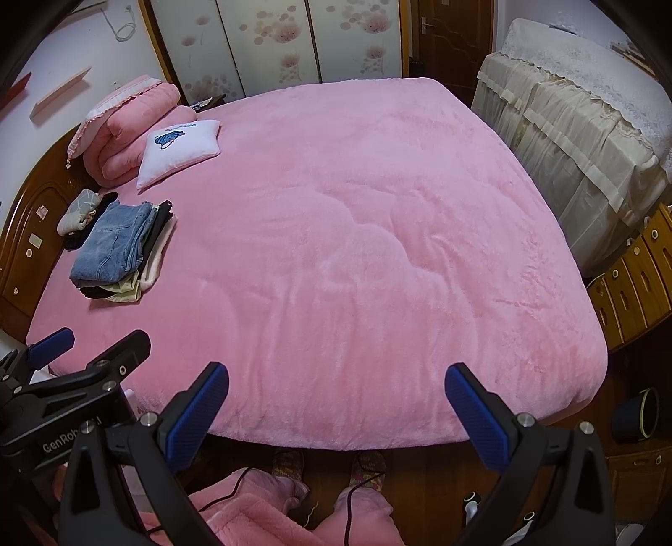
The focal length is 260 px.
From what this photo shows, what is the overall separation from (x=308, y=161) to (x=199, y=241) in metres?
0.389

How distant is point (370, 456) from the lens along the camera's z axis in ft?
2.347

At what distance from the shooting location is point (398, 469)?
70.7 cm

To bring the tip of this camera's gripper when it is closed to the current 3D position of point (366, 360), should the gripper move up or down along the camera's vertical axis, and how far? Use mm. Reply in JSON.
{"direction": "down", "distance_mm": 78}

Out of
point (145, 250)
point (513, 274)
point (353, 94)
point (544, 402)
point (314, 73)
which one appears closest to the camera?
point (544, 402)

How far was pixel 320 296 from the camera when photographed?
1.524 ft

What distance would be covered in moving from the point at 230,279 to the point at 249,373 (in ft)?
0.685

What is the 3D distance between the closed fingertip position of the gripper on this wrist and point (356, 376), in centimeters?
27.7

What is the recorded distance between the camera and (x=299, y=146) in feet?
2.509

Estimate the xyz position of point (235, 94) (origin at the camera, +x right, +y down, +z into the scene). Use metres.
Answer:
(-0.937, -1.776, 1.723)

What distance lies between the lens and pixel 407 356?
0.392 m

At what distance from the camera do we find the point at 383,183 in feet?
1.980

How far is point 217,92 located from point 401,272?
2.482m

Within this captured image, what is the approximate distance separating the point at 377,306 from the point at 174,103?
163.3 cm

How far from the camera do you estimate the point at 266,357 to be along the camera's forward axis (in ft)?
1.370

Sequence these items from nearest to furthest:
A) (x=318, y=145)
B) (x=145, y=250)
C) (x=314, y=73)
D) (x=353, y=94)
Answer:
1. (x=145, y=250)
2. (x=318, y=145)
3. (x=353, y=94)
4. (x=314, y=73)

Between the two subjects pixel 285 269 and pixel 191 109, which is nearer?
pixel 285 269

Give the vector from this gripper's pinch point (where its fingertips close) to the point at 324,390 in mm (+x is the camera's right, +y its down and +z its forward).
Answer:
(-23, 124, 253)

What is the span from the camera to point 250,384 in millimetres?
398

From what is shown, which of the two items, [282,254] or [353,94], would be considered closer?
[282,254]

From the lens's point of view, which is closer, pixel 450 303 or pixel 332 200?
pixel 450 303

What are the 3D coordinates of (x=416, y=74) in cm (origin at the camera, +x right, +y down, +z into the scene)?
(71.4, -194.1, 165.5)

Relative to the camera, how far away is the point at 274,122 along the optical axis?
3.056ft

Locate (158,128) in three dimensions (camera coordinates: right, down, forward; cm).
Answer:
(-95.0, -84.6, 91.7)

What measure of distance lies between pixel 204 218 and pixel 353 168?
439 millimetres

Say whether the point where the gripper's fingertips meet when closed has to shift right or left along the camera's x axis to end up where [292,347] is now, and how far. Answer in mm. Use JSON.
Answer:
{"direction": "left", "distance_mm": 78}

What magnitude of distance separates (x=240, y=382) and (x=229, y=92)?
249.1 centimetres
